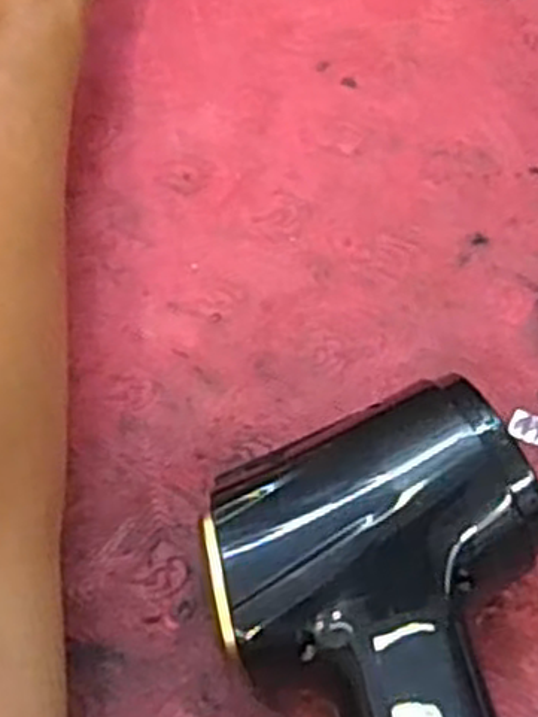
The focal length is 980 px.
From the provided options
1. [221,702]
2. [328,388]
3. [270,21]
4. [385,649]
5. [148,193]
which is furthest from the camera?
[270,21]

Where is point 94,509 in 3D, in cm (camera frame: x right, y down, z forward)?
(-5.3, 4.5, 31.7)

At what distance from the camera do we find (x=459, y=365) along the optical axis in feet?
1.08

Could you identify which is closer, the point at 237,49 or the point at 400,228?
the point at 400,228

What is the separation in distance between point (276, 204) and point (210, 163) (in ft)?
0.12

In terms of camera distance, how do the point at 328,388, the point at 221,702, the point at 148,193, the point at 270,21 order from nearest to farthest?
the point at 221,702
the point at 328,388
the point at 148,193
the point at 270,21

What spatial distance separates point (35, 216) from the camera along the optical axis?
0.30 metres

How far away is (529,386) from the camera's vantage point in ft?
1.05

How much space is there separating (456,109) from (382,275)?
0.09 meters

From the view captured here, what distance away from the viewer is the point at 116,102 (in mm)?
414

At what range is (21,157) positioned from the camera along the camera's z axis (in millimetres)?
313

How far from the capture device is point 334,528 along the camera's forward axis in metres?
0.26

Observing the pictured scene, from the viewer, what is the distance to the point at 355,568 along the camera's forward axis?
0.828 feet

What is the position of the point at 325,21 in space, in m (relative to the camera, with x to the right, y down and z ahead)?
(0.025, -0.152, 0.427)

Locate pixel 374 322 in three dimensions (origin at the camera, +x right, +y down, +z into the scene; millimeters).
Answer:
(37, -13, 344)

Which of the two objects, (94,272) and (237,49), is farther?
(237,49)

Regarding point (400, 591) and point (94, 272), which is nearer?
point (400, 591)

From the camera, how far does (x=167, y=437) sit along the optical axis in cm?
33.1

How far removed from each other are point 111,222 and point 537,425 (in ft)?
0.58

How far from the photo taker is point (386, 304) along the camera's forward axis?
34.7 centimetres

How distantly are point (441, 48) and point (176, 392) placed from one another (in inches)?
7.54

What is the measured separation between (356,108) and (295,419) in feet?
0.46

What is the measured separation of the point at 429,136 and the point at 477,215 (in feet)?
0.15
